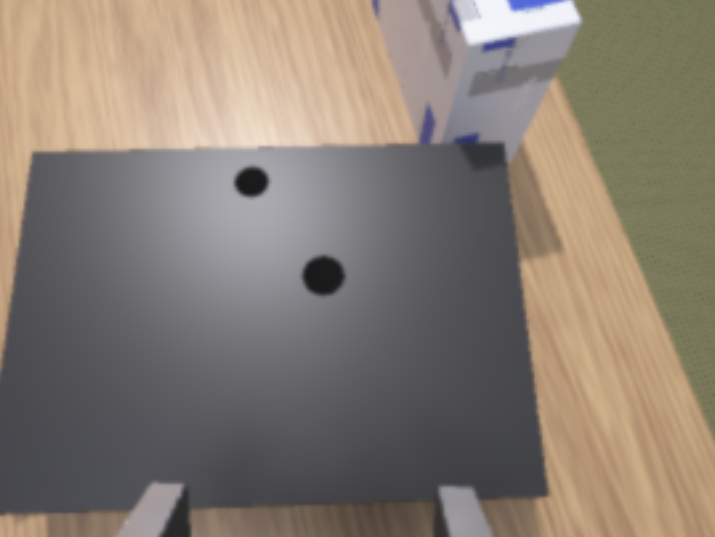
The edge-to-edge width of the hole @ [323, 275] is 1.9 cm.
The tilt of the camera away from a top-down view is 22 deg.
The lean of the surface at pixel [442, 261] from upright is 90 deg.
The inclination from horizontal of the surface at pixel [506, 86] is 90 deg.
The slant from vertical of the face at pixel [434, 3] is 0 deg.
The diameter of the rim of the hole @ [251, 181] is 1.6 cm.
